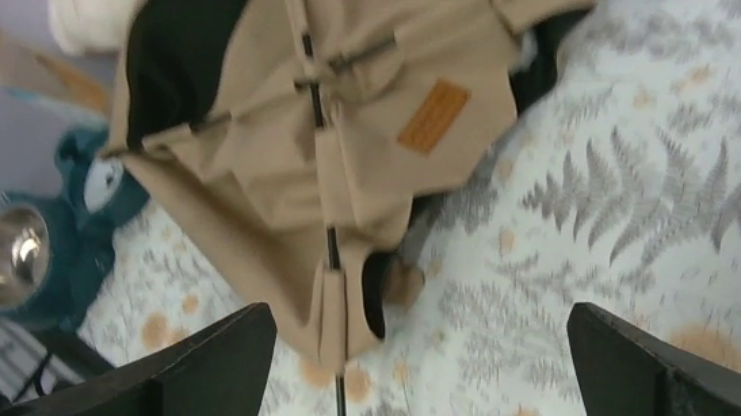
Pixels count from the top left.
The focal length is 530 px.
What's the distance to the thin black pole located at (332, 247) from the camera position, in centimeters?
37.7 centimeters.
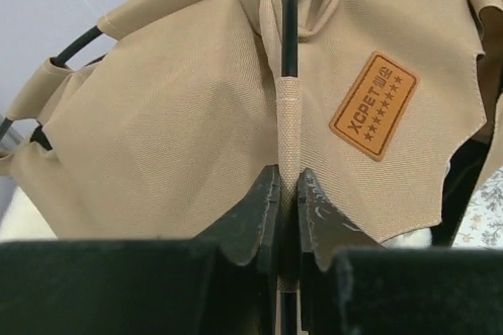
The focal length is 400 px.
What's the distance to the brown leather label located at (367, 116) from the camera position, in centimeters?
20.6 centimeters.
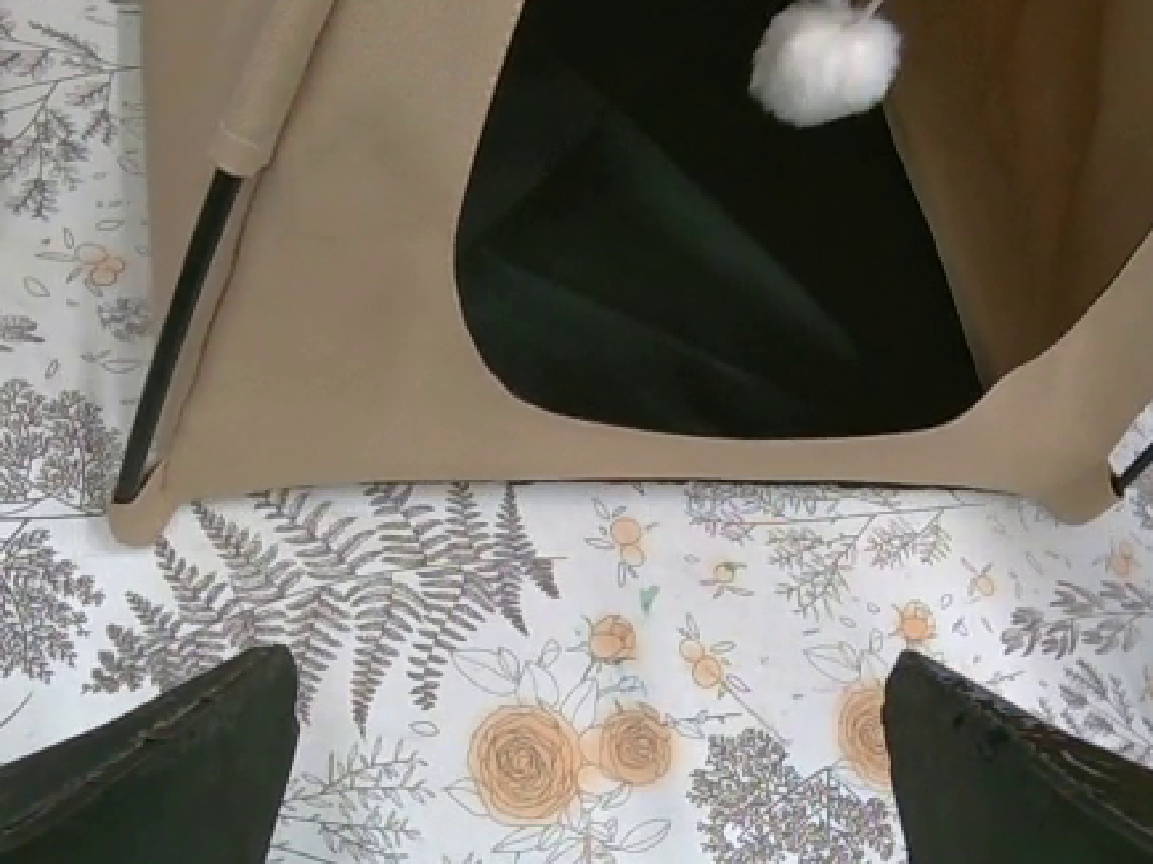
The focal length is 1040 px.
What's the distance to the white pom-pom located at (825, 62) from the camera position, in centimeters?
31.7 centimeters.
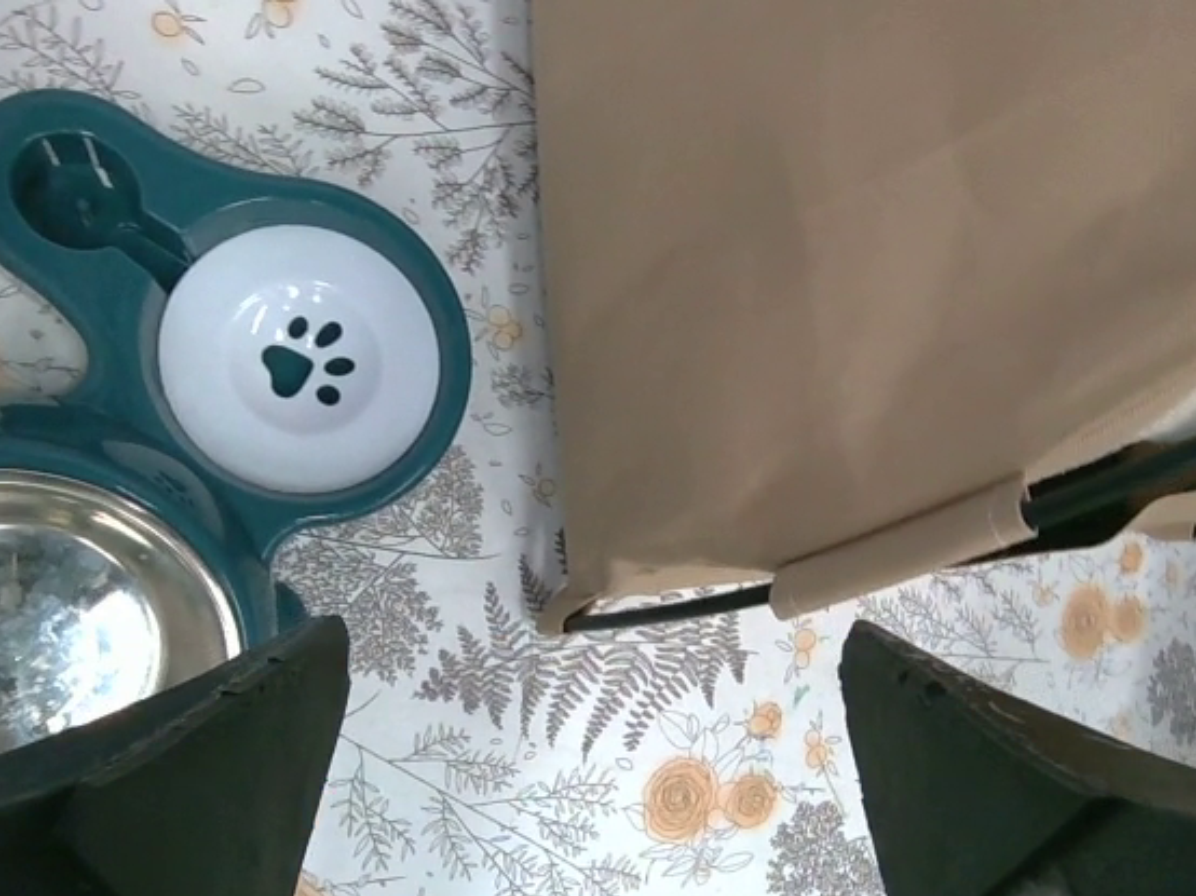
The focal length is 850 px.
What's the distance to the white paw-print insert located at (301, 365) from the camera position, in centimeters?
29.2 centimeters.
